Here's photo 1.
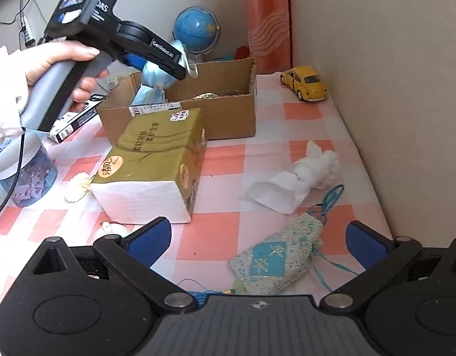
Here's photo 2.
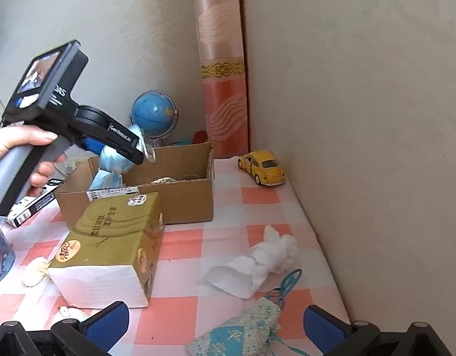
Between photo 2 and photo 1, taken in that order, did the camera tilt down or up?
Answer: down
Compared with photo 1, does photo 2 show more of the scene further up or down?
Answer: up
